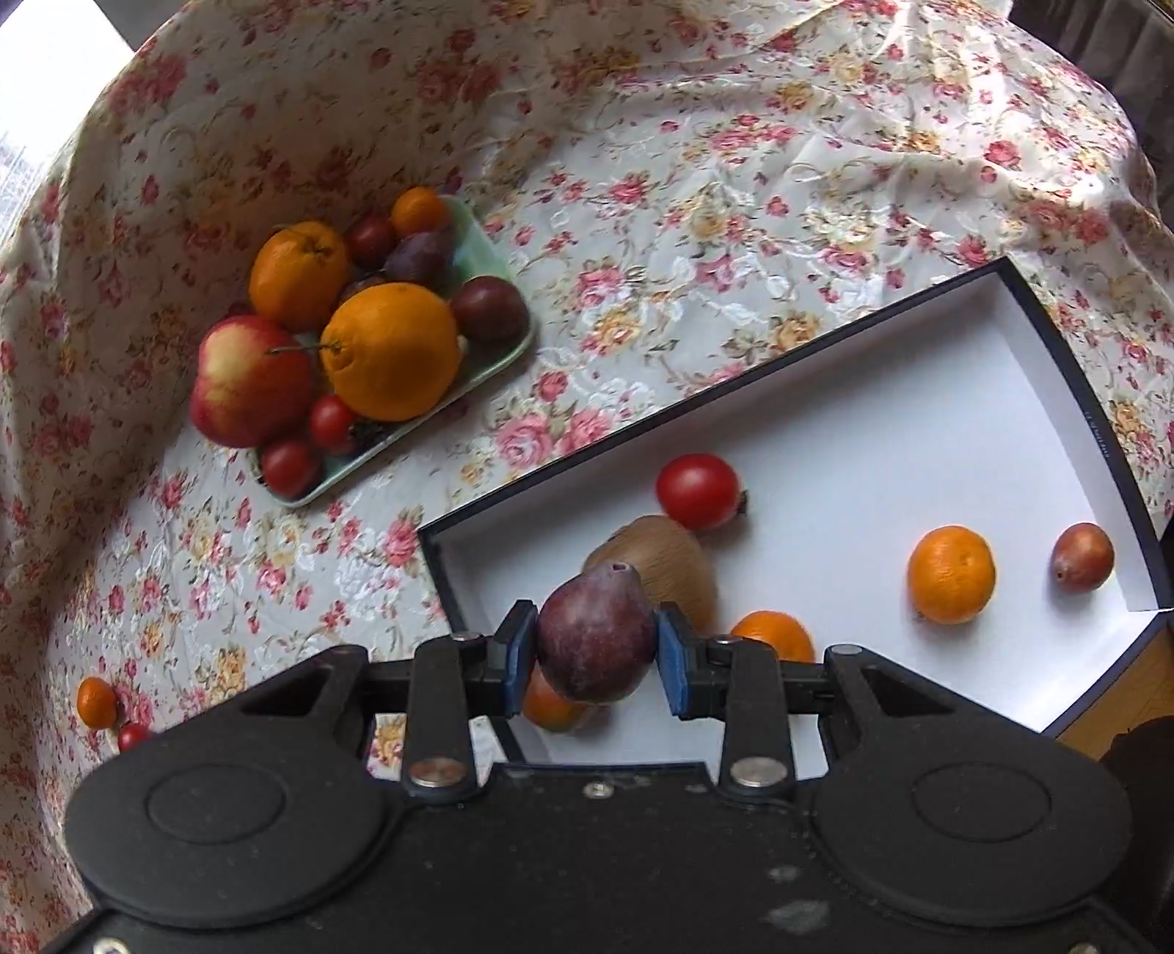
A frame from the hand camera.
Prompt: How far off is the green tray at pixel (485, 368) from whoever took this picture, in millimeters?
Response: Approximately 285 mm.

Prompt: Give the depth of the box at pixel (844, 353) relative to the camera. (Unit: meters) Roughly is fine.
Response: The depth is 0.24 m.

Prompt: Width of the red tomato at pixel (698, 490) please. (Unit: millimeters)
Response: About 35 mm, judging by the image.

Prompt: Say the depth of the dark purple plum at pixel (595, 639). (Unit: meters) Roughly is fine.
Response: 0.12 m or so.

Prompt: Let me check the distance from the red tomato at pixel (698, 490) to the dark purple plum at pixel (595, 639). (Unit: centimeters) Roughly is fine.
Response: It's about 11 cm.

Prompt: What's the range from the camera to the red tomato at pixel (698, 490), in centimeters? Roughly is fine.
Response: 22 cm or so.

